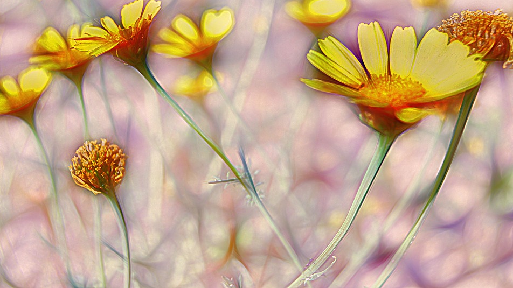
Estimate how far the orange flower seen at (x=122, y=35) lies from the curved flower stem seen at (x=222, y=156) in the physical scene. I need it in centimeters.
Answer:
~4.5 cm
